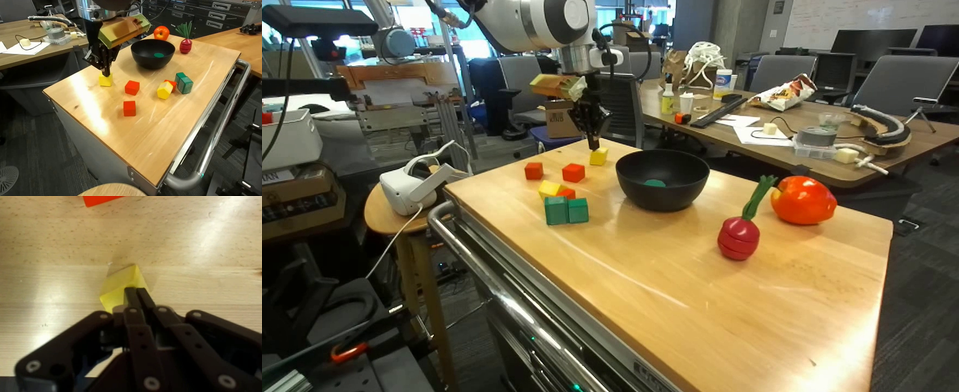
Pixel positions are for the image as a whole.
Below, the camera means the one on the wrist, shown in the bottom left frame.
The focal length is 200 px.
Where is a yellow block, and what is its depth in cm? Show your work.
Pixel: (113, 289)
Opposite edges: (100, 300), (142, 275)
Size in the image = sqrt((142 - 100)^2 + (300 - 275)^2) = 49 px
Physical size: about 4.6 cm
Distance from the camera = focal length * physical size / size in the image = 200 * 4.6 / 49 = 18.8 cm
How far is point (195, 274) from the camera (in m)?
0.199
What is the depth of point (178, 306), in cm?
21.9
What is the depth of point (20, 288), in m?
0.206
